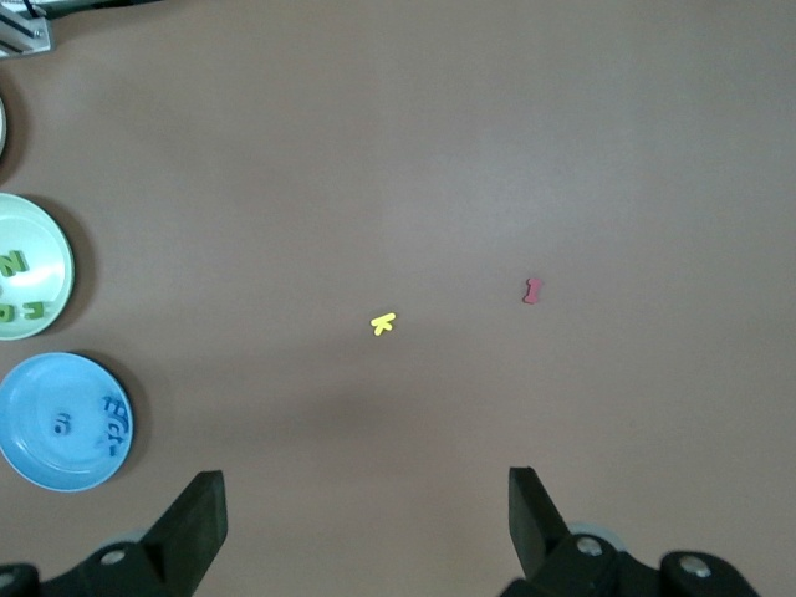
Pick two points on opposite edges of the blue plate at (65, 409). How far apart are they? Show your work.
Actual span ~ 19.4 cm
Opposite edges: (66, 353), (66, 490)
Apparent span = 490 - 353 = 137 px
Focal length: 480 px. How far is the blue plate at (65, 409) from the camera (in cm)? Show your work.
Distance from the camera = focal length * actual span / apparent span = 480 * 19.4 / 137 = 68.0 cm
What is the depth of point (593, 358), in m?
0.636
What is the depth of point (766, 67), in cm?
59.1
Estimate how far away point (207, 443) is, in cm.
67.7
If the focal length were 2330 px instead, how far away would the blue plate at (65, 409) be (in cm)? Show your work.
Distance from the camera = focal length * actual span / apparent span = 2330 * 19.4 / 137 = 329.9 cm
